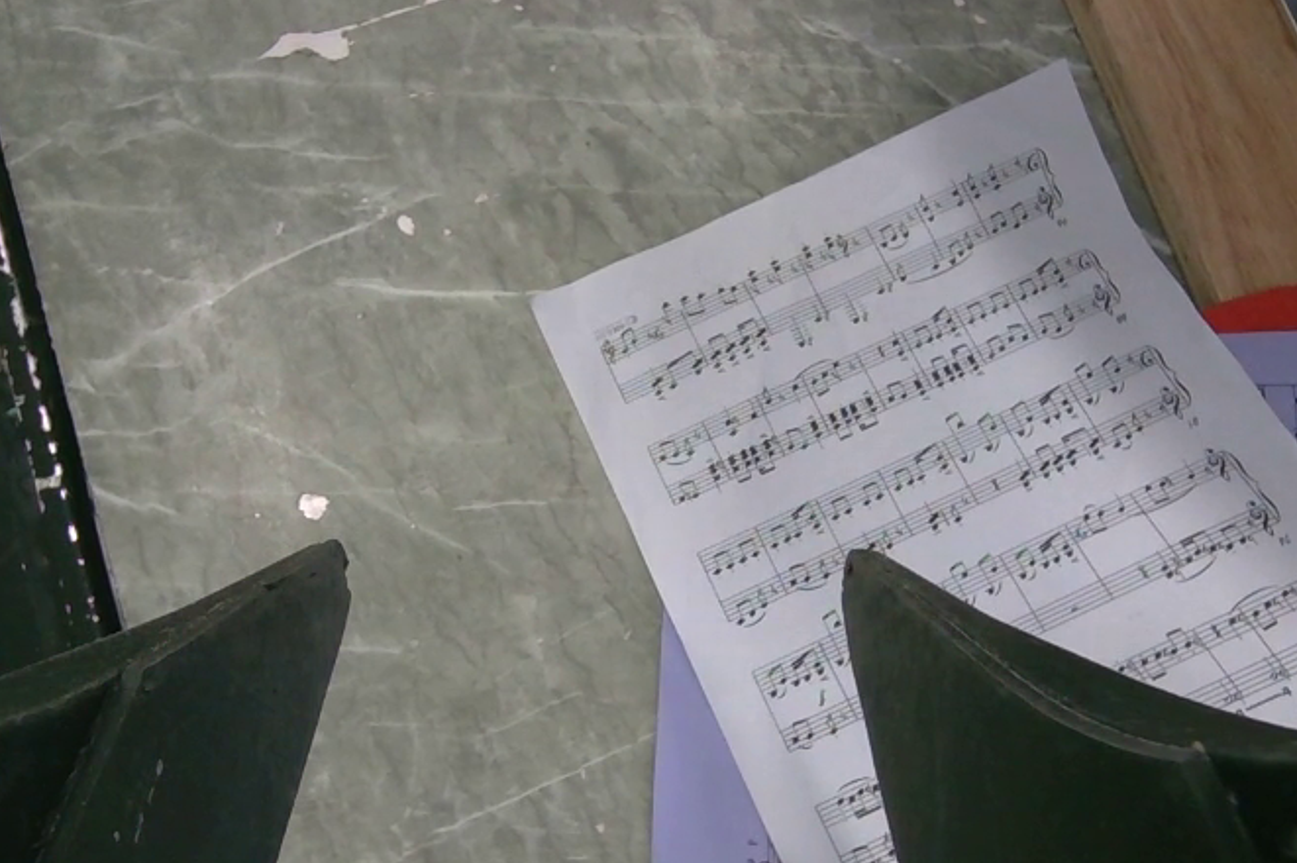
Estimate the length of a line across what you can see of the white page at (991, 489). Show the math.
Physical size ≈ 21.0 cm
Opposite edges: (679, 631), (1244, 376)
Size in the image = √((1244 − 679)² + (631 − 376)²) = 620 px
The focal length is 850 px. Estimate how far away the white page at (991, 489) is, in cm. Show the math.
Depth = focal length × physical size / size in the image = 850 × 21.0 / 620 = 28.8 cm
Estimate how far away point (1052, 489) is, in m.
0.28
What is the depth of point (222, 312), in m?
0.30
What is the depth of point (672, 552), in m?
0.29
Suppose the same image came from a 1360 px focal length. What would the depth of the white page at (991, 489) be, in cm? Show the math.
Depth = focal length × physical size / size in the image = 1360 × 21.0 / 620 = 46.1 cm
